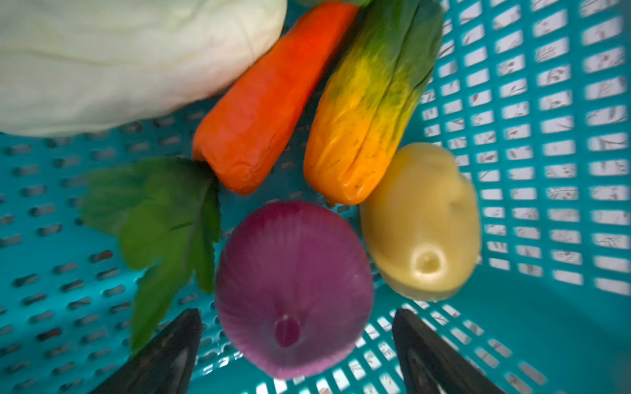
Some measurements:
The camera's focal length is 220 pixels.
To place the purple onion at the white vegetable, the robot would have to move it horizontally to the left in the image.
Compared with the teal basket at pixel (x=524, y=104), the jaws are further to the left in the image.
To place the carrot at the white vegetable, the robot would have to move it horizontally to the left in the image.
Sliding the white vegetable over to the carrot would move it in the image in this vertical direction: down.
Along the image's vertical axis, the purple onion is displaced from the white vegetable in this direction: down.
The teal basket at pixel (x=524, y=104) is the target; the vertical direction the purple onion needs to travel in the image is up.
Pushing the white vegetable to the teal basket at pixel (x=524, y=104) moves it, in depth from the camera, farther
